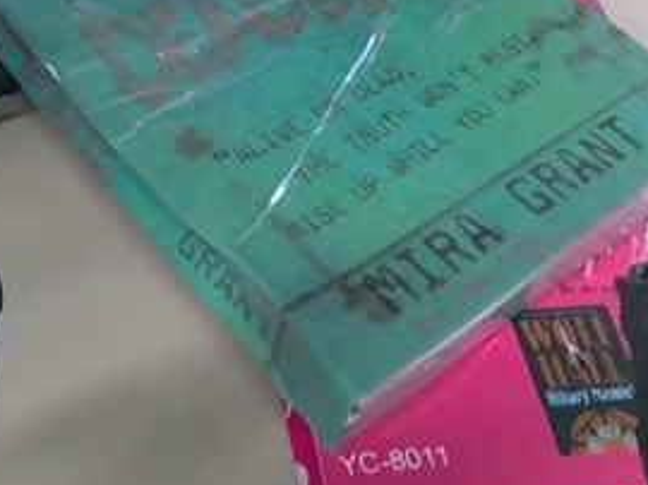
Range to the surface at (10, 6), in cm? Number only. 26.8
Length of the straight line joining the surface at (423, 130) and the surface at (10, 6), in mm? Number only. 125
